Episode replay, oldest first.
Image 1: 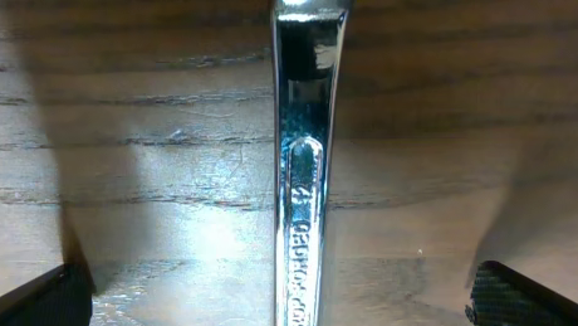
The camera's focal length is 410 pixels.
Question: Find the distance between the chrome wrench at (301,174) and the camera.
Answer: 7.8 cm or so.

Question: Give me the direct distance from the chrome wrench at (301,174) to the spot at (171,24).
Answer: That's roughly 3.5 cm.

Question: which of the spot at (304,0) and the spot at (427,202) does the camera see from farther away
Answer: Probably the spot at (427,202).

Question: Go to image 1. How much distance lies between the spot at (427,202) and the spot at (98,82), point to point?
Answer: Roughly 6.9 cm in a straight line.

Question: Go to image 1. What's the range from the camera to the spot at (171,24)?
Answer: About 6.5 cm from the camera.

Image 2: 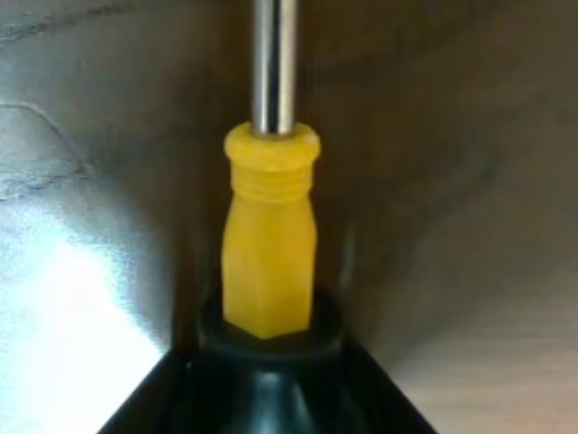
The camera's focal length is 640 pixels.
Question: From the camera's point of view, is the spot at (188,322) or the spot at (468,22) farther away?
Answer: The spot at (188,322), it's more distant.

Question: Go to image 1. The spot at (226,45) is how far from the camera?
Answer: It's roughly 6.7 cm from the lens.

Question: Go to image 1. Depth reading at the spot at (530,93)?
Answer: Around 7.6 cm.

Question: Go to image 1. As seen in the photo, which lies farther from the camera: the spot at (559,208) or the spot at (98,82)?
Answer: The spot at (559,208) is more distant.

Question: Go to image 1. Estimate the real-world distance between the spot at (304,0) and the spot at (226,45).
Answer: approx 1.5 cm

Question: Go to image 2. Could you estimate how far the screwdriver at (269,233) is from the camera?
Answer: About 7.4 cm from the camera.

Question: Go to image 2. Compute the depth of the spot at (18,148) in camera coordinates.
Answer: About 7.7 cm from the camera.

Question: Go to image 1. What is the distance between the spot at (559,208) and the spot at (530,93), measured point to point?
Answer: I get 3.1 cm.

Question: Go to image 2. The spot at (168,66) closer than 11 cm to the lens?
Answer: yes

